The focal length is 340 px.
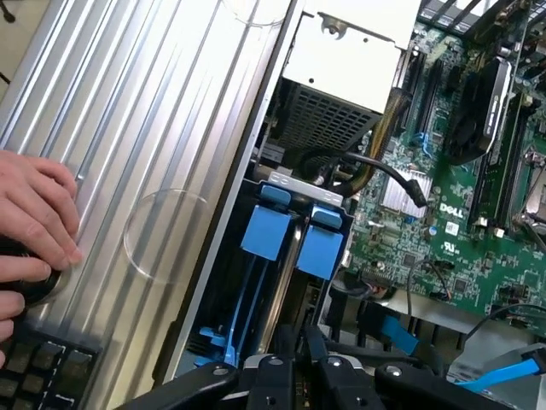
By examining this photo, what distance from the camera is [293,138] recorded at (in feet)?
0.882

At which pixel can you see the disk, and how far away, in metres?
(284, 286), 0.189 metres

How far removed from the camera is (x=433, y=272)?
33.3 centimetres

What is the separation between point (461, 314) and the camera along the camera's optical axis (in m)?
0.346

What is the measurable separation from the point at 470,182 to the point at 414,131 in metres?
0.080

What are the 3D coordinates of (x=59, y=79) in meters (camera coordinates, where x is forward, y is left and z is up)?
(0.345, 0.221, 0.135)

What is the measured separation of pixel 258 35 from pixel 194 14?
75 mm

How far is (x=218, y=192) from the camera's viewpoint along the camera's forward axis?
34.6 cm

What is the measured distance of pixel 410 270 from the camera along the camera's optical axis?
12.12 inches

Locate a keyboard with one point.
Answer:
[39, 371]

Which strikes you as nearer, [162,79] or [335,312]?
[335,312]

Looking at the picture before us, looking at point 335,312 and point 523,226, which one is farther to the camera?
point 523,226

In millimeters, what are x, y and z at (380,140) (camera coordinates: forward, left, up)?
(261, -85, 53)

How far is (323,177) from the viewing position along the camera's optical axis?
338mm

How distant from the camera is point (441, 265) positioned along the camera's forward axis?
32.4 cm

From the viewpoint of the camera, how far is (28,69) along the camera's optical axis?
1.119 ft

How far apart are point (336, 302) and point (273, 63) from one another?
17.7 centimetres

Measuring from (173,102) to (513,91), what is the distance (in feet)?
1.212

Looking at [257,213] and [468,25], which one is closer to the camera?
[257,213]
